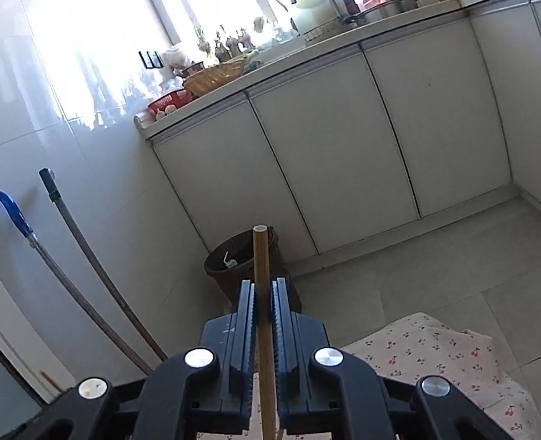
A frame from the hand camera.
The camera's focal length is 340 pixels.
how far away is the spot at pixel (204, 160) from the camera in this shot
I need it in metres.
1.193

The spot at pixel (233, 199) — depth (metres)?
1.242

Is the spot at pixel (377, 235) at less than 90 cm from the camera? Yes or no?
No

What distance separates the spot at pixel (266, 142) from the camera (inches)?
44.7

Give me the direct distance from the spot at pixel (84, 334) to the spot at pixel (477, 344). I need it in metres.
0.794

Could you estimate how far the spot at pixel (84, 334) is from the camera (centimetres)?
66.6

